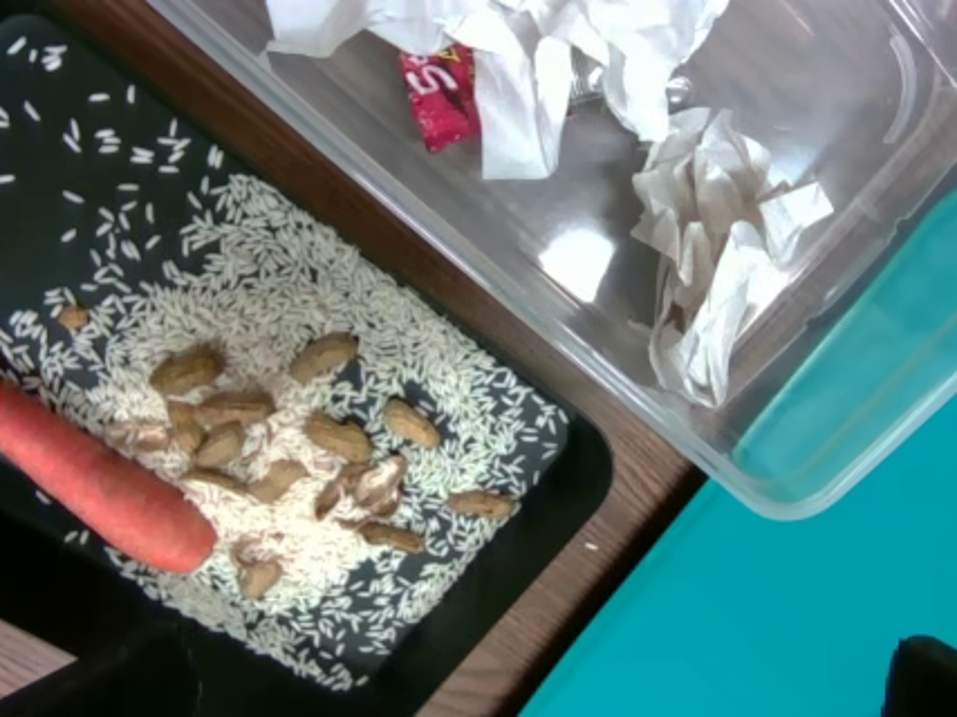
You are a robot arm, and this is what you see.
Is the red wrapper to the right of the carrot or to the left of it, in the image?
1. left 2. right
2. right
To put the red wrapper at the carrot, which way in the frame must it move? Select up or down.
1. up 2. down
2. down
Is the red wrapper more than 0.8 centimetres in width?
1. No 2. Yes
2. Yes
